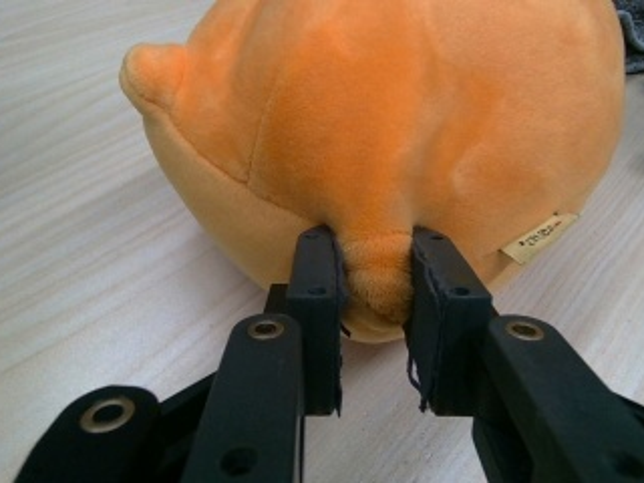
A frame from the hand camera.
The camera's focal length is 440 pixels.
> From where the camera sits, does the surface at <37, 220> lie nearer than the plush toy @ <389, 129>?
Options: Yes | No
No
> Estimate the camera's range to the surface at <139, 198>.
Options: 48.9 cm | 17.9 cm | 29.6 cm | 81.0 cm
17.9 cm
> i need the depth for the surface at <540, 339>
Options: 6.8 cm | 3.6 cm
6.8 cm
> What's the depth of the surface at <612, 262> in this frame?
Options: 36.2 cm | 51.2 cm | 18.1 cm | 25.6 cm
18.1 cm
